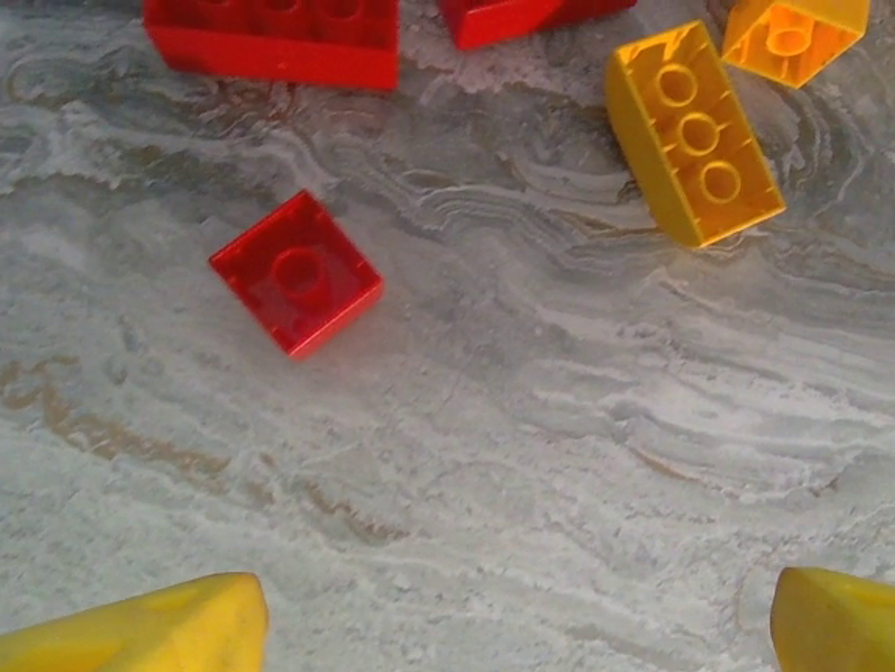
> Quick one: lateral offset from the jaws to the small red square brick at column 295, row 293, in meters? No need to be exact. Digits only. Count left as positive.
0.06
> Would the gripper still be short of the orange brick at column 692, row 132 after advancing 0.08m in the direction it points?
Yes
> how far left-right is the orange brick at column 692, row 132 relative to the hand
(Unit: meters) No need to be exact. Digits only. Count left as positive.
-0.05
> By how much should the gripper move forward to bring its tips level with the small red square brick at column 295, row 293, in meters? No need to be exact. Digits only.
0.08
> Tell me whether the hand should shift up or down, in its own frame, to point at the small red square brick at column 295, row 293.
up
